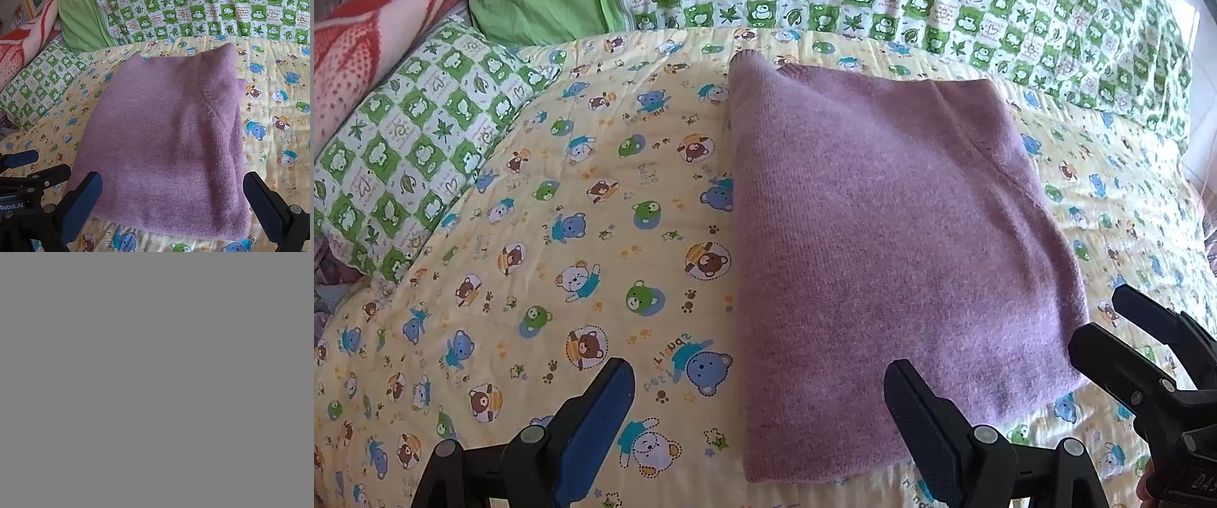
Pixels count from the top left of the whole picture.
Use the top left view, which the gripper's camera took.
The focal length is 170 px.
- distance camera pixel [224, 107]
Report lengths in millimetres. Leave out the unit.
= 169
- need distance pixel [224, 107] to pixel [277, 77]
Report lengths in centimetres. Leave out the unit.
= 18.8
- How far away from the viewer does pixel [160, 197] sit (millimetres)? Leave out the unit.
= 158
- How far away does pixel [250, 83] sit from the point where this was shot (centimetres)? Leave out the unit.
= 26.2
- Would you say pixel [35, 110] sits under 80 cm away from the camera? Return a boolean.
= true
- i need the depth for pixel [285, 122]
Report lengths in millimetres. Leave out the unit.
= 206
